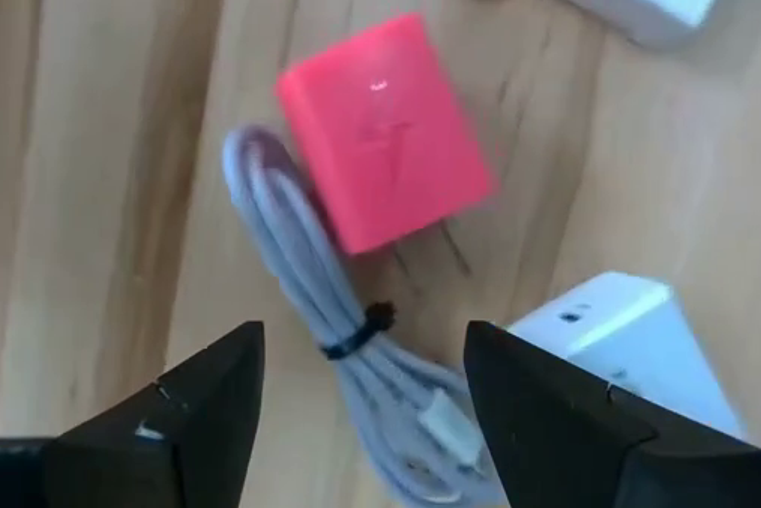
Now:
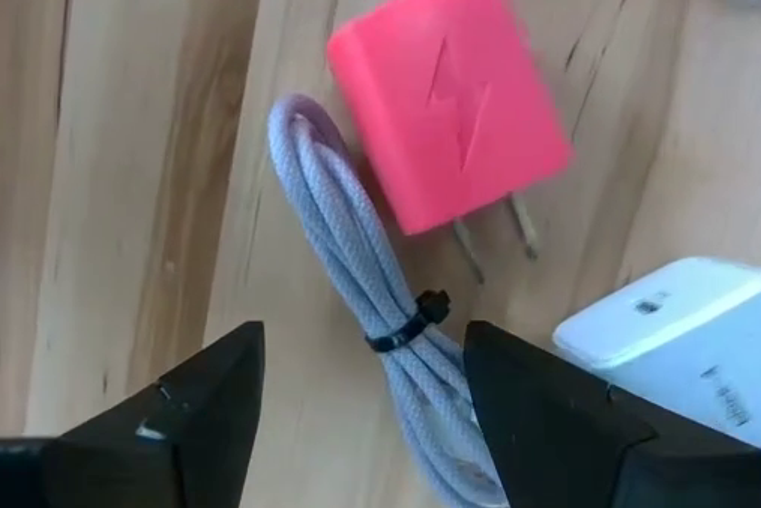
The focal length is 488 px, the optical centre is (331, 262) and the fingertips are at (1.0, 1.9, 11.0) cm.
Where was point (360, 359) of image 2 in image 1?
[313, 366]
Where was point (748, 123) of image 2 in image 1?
[659, 156]
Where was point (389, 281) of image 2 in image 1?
[338, 295]
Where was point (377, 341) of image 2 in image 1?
[328, 349]
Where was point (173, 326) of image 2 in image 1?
[139, 337]
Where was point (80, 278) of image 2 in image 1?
[48, 292]
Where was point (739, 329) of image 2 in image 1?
[645, 336]
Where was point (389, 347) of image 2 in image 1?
[340, 355]
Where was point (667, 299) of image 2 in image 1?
[587, 310]
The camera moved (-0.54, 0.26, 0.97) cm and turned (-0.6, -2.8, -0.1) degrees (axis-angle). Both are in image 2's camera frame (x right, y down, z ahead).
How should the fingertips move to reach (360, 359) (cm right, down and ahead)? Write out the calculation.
In image 1: (313, 366)
Lens distortion: small
Corrected for the turn = (313, 366) rotated by (0.6, 2.8, 0.1) degrees = (337, 361)
Shift in x = 337 - 360 = -23 px
Pixels from centre = 337 - 331 = 6 px
Depth = (focal length × move right - pixels from centre × move ahead) / shift = (488 × (-0.54) - 6 × 0.97) / (-23) = (-263.52 - 5.82) / (-23) = -269.34 / (-23) = 11.7 cm
Right of the camera = (x - centre x) × depth / focal length = (360 - 331) × 11.7 / 488 = 0.7 cm
Down from the camera = (y - centre y) × depth / focal length = (359 - 262) × 11.7 / 488 = 2.3 cm
From the fingertips = (right, down, depth) - fingertips = (0.7, 2.3, 11.7) - (1.0, 1.9, 11.0) = (-0.3, 0.4, 0.7) cm
Between the fingers? maybe
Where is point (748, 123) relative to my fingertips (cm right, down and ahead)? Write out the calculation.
In image 1: (659, 156)
Lens distortion: small
Corrected for the turn = (659, 156) rotated by (0.6, 2.8, 0.1) degrees = (696, 147)
Shift in x = 696 - 748 = -52 px
Pixels from centre = 696 - 331 = 365 px
Depth = (focal length × move right - pixels from centre × move ahead) / shift = (488 × (-0.54) - 365 × 0.97) / (-52) = (-263.52 - 354.05) / (-52) = -617.57 / (-52) = 11.9 cm
Right of the camera = (x - centre x) × depth / focal length = (748 - 331) × 11.9 / 488 = 10.2 cm
Down from the camera = (y - centre y) × depth / focal length = (123 - 262) × 11.9 / 488 = -3.4 cm
From the fingertips = (right, down, depth) - fingertips = (10.2, -3.4, 11.9) - (1.0, 1.9, 11.0) = (9.2, -5.3, 0.9) cm
Between the fingers? no
